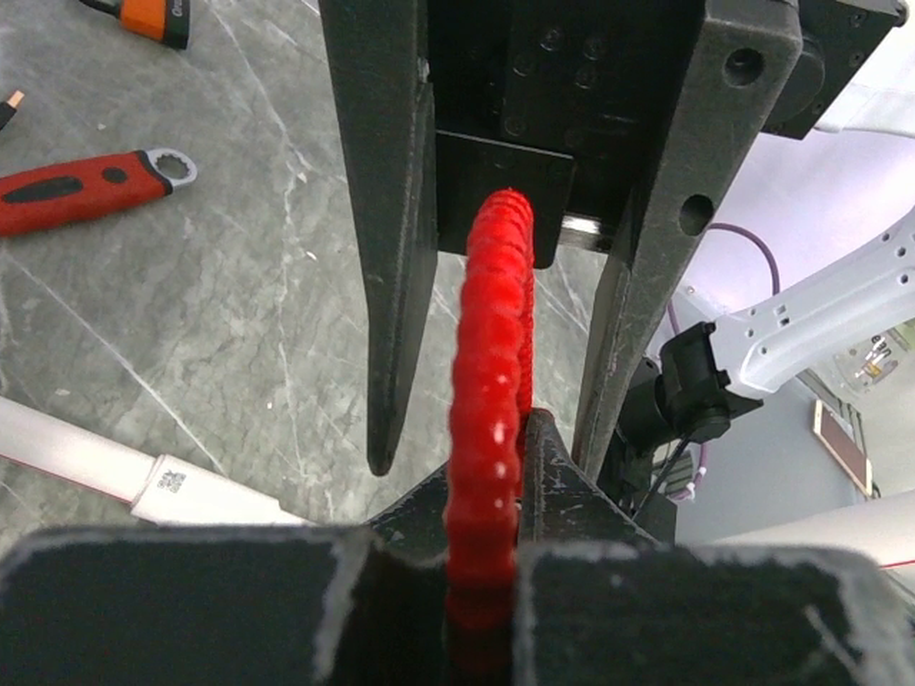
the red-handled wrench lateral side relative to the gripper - Left.
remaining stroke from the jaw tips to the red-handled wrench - 20.6 cm.
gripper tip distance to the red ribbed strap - 7.9 cm.
